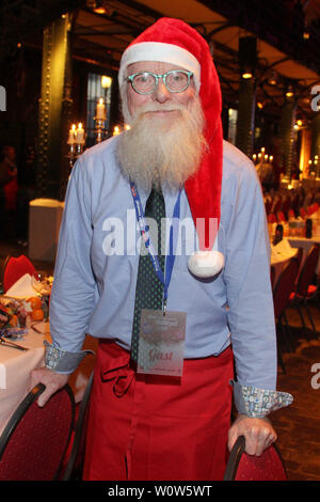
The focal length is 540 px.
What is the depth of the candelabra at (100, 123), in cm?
460.5
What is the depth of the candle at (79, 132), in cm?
484.4
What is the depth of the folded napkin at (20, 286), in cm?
303.3
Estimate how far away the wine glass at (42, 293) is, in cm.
291.0
